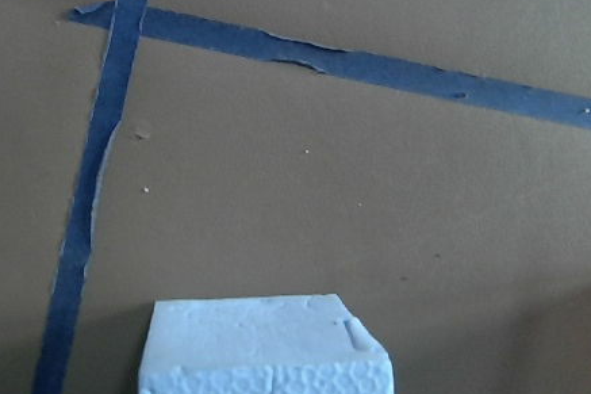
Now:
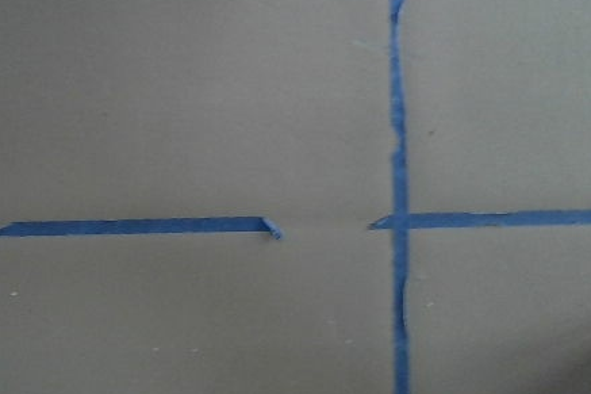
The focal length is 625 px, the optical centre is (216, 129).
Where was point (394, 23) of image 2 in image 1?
out of view
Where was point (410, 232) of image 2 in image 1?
[141, 42]
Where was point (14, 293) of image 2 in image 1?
out of view
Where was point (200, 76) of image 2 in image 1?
out of view
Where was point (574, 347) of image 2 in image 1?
[398, 325]
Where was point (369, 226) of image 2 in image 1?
[68, 14]
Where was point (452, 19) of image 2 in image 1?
out of view
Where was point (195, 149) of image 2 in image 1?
out of view
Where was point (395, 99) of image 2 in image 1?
out of view
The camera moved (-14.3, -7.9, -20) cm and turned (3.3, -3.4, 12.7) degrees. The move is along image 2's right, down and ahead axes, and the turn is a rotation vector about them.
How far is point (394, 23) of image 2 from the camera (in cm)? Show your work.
Same point in image 1: out of view, so can't triangulate
Estimated depth ≈ 41.2 cm
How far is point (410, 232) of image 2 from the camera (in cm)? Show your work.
Same point in image 1: (141, 42)
Lens distortion: small
Without the rotation = (141, 42) rotated by (-3.3, 3.4, -12.7) degrees = (165, 93)
Disparity in x = 165 − 410 = -245 px
Pixels from centre = 165 − 216 = -51 px
Depth = (focal length × move right − pixels from centre × move ahead) ÷ disparity = (625 × (-14.3) − (-51) × (-20)) ÷ (-245) = (-8937.5 − 1020) ÷ (-245) = -9957.5 ÷ (-245) = 40.6 cm
